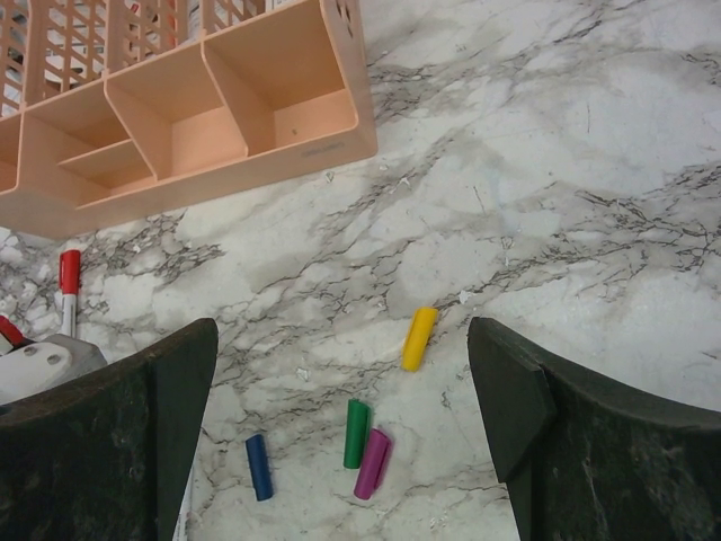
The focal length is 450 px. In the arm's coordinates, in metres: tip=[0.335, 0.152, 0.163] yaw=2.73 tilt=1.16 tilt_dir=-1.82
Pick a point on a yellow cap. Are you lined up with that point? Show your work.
Yellow cap: pixel (418, 338)
Spot straight below the gripper: (432, 354)
Error right in the image ≈ -0.006 m
Error up in the image ≈ 0.009 m
Image right, in the arm's axes = (cos(yaw), sin(yaw)) = (cos(2.73), sin(2.73)) = (-0.916, 0.400)
Image up, in the arm's axes = (-sin(yaw), cos(yaw)) = (-0.400, -0.916)
Move = error right × image right + error up × image up = -0.006 × (-0.916, 0.400) + 0.009 × (-0.400, -0.916) = (0.002, -0.011) m
Target = tip + move = (0.335, 0.152) + (0.002, -0.011) = (0.337, 0.141) m
Length of the move = √(0.002² + (-0.011)²) = 0.011 m
Lined up (within 0.02 m)? 0.011 < 0.02, so yes
